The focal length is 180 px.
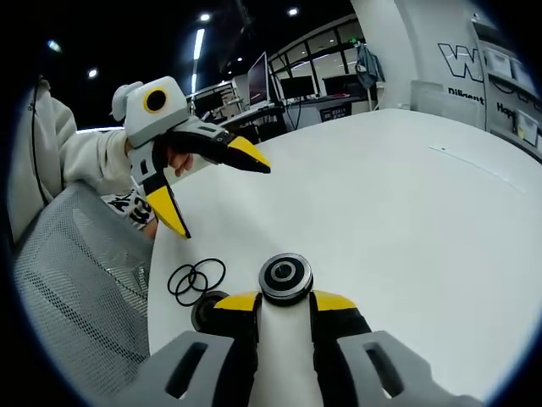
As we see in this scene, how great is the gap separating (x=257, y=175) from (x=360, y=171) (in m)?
0.192

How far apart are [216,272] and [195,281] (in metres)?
0.027

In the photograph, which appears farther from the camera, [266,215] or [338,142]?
[338,142]

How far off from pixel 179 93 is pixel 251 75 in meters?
0.829

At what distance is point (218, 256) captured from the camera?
18.8cm

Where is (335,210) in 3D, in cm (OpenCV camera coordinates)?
(6.6, 0.3, 20.1)

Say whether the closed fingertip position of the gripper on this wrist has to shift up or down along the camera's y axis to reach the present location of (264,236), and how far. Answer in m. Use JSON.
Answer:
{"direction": "up", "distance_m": 0.031}

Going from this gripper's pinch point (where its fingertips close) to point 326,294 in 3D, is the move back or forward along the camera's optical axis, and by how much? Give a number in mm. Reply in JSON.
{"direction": "back", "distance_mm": 28}

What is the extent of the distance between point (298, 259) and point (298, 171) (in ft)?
0.678

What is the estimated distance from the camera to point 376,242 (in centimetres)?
14.9

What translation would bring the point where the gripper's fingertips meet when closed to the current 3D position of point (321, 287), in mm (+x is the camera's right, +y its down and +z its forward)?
(30, 1, 5)

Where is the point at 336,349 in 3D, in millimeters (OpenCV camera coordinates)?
(22, 54, 50)

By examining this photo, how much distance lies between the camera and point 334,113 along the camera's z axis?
1.949 meters

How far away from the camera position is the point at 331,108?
1.903 m

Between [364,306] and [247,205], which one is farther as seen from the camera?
[247,205]

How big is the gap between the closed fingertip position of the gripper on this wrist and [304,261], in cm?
2.7

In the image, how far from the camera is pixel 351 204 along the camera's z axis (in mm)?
204

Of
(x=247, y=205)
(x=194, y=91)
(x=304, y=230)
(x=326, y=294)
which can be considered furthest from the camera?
(x=194, y=91)

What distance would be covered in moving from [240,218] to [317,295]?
166 mm

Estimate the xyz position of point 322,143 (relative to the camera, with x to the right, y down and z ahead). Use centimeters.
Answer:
(10.8, -16.1, 41.9)

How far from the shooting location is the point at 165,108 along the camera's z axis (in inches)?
5.56

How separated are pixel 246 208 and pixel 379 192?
0.186m

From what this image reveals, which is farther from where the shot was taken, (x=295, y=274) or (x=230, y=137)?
(x=230, y=137)

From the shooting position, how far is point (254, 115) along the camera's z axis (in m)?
0.671

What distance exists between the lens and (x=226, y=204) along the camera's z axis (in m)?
0.282

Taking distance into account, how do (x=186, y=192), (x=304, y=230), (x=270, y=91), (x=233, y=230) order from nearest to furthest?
1. (x=304, y=230)
2. (x=233, y=230)
3. (x=186, y=192)
4. (x=270, y=91)

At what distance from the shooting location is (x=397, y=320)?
86mm
